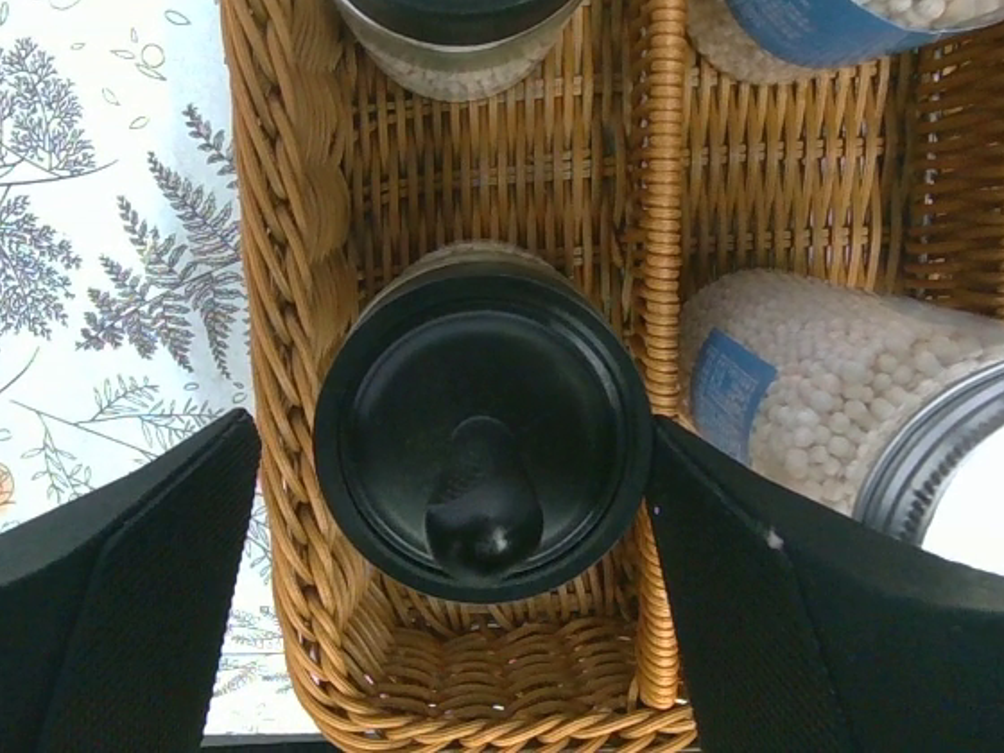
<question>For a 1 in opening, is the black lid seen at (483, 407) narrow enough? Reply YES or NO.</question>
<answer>NO</answer>
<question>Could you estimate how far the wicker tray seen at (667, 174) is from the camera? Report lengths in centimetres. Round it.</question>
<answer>Roughly 18 cm</answer>
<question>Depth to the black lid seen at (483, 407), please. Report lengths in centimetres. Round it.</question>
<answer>Roughly 12 cm</answer>
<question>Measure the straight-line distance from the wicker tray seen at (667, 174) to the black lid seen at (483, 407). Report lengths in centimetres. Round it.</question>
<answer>Roughly 9 cm</answer>
